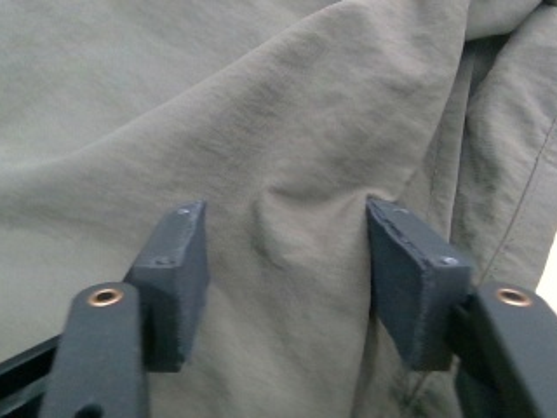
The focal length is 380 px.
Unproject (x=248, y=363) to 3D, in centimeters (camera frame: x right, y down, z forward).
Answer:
(-0.8, 3.7, 9.1)

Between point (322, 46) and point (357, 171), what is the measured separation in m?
0.04

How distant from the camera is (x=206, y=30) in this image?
165 mm

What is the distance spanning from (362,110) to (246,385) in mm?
82

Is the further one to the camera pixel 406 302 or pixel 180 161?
pixel 180 161

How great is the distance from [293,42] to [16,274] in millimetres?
110

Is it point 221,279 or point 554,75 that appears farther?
point 554,75

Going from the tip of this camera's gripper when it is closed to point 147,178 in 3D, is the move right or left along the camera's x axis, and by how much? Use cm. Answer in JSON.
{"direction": "left", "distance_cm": 4.1}

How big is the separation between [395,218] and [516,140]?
50 millimetres

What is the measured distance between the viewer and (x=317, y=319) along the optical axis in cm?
9.3

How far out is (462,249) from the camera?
10.1cm

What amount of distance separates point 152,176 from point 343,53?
72 mm

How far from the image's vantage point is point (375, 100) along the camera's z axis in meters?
0.11

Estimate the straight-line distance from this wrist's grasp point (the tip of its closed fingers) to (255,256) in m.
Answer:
0.01

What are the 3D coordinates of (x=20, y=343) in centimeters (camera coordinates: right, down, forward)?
(-6.7, 3.5, 9.2)

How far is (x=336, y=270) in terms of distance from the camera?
9.6 centimetres

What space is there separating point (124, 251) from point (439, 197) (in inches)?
3.70

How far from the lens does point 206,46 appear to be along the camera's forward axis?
16.2 centimetres

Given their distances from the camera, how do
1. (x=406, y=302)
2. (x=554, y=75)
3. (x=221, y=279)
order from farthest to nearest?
(x=554, y=75)
(x=221, y=279)
(x=406, y=302)

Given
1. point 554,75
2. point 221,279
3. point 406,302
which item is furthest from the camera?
point 554,75

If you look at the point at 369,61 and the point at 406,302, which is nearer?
the point at 406,302

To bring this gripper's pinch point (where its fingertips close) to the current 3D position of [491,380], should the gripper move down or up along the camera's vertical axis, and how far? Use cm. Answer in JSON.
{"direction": "down", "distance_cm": 1.9}

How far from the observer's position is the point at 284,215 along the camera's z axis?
10.6 centimetres

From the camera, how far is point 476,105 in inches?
5.22

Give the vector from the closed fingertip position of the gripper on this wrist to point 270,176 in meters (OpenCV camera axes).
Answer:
(-0.004, -0.018, 0.001)

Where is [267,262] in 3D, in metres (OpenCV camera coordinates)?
(-0.003, 0.014, 0.101)

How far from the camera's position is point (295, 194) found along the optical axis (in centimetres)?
11.0
